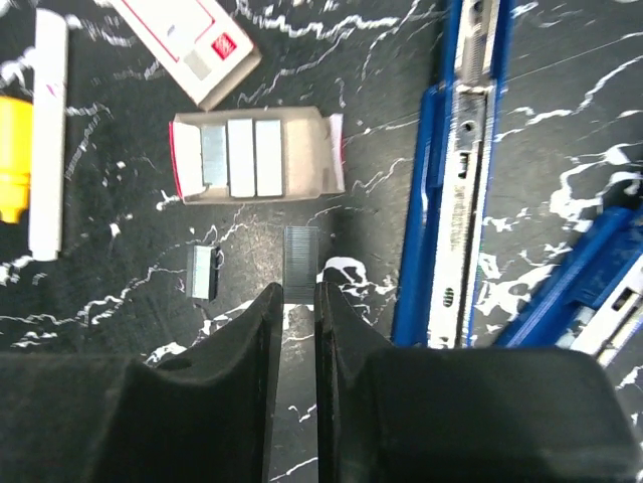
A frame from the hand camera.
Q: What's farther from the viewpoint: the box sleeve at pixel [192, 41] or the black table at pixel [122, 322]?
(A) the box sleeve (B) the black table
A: (B) the black table
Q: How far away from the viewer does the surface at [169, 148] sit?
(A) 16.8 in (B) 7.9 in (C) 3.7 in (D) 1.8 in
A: (B) 7.9 in
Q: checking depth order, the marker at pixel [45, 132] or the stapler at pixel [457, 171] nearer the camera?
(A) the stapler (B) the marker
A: (A) the stapler
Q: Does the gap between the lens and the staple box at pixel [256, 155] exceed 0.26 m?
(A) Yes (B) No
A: (B) No
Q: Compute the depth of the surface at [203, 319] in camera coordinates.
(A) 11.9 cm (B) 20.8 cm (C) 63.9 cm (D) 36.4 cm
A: (B) 20.8 cm
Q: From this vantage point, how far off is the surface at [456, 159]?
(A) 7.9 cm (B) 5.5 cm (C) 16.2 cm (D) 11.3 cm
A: (C) 16.2 cm
